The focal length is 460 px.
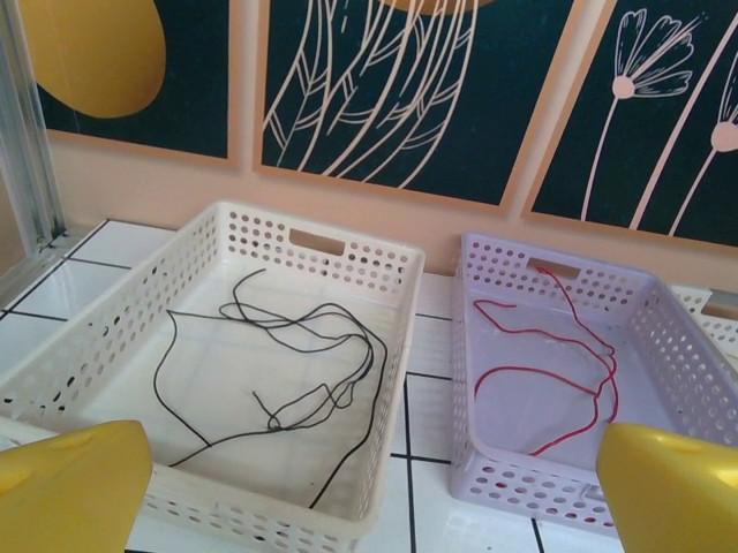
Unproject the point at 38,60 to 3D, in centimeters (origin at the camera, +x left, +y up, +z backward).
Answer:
(36.3, 24.2, -50.0)

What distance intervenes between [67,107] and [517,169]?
0.542 meters

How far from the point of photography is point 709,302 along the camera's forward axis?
0.563 metres

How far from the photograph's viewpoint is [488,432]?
42.1 centimetres

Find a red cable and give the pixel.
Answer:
(565, 380)

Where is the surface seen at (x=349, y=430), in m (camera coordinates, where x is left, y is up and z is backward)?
(0.015, -0.132, -0.397)

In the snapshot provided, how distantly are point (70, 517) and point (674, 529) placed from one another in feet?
0.318

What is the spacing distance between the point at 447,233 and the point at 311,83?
0.254 m

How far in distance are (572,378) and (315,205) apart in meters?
0.371

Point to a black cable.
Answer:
(288, 369)

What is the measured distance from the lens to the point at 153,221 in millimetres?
611

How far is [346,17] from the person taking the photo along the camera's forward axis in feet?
1.555

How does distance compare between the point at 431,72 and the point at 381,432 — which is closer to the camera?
the point at 381,432

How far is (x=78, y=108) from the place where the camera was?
53.0 centimetres

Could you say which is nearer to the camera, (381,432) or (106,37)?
(381,432)

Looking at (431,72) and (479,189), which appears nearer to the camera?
(431,72)

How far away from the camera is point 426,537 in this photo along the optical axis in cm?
33.5

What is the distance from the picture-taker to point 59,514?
6.9cm

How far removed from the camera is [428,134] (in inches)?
21.28
